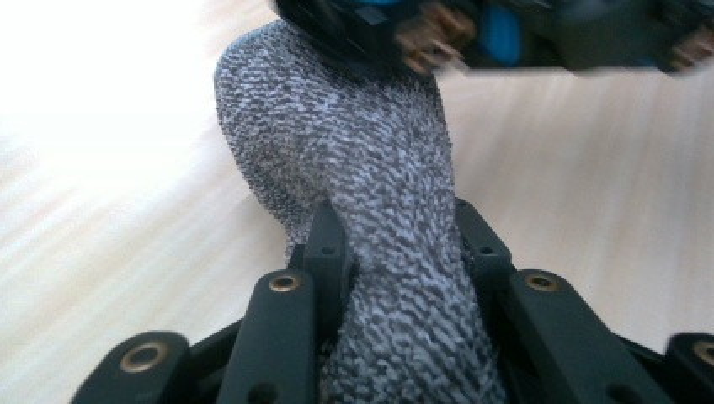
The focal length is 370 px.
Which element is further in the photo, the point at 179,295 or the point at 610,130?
the point at 610,130

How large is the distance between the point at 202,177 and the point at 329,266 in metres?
0.144

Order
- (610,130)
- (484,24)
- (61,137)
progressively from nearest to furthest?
(484,24) → (61,137) → (610,130)

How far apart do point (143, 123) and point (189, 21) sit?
10.5 cm

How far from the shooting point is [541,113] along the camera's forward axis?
23.3 cm

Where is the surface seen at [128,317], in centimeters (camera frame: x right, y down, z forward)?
(-9.4, 4.7, 14.8)

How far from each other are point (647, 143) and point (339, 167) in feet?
0.767

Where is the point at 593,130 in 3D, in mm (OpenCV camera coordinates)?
(148, -45, 227)

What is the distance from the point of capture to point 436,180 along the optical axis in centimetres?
8.4

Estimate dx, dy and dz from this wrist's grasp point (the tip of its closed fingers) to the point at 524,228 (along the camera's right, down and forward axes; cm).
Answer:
(7.5, 0.6, 7.0)

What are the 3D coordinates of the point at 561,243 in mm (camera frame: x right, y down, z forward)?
(101, 20, 180)

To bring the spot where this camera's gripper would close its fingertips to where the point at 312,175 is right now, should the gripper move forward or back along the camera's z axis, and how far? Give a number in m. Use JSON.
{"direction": "back", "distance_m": 0.024}

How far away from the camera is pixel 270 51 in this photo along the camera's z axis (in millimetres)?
100

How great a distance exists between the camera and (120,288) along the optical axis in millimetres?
155

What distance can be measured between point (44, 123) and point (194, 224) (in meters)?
0.114

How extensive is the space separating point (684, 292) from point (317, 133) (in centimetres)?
19.1

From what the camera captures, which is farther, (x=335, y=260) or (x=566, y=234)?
(x=566, y=234)

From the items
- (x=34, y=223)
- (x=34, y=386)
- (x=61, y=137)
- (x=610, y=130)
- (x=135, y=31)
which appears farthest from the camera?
(x=135, y=31)

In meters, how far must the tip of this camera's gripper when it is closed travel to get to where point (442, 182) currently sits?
0.032

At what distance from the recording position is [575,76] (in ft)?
0.843

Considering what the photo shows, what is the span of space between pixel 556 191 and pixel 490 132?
0.167 feet

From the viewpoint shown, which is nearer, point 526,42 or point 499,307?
point 499,307

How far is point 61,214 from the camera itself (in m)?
0.172

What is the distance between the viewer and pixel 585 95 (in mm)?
246

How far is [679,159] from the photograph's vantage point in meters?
0.218

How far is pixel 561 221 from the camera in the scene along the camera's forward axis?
0.188 m

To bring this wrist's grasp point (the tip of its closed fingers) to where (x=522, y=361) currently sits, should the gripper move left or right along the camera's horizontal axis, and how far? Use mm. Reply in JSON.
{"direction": "right", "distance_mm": 20}
